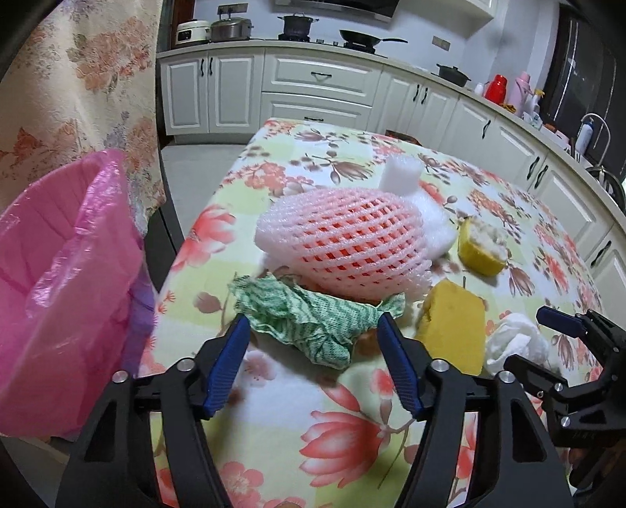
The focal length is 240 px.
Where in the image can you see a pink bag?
[59,297]

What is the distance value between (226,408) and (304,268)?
0.096 metres

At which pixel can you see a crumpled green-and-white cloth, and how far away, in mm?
[309, 317], 123 mm

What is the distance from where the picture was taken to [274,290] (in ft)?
0.445

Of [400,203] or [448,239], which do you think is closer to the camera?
[400,203]

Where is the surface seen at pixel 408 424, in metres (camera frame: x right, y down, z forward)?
(0.059, 0.105, 0.117)

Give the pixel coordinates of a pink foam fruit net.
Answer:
(344, 238)

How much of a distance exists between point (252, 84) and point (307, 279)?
1.590 metres

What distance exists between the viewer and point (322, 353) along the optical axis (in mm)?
121

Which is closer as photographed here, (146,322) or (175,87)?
(146,322)

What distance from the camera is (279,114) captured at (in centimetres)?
138.2

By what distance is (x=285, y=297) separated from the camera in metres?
0.132

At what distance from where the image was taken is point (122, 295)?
4.10 inches

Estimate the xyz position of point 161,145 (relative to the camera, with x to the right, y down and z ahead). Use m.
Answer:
(-1.192, -0.881, 1.456)

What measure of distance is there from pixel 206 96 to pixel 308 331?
1.736m

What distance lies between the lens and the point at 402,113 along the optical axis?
133.0cm

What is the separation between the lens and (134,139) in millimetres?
328

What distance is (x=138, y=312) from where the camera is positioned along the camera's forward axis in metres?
0.126

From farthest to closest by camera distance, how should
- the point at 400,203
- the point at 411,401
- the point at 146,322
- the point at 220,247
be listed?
1. the point at 220,247
2. the point at 400,203
3. the point at 146,322
4. the point at 411,401

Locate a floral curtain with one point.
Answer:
[78,77]

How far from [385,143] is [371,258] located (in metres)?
0.343
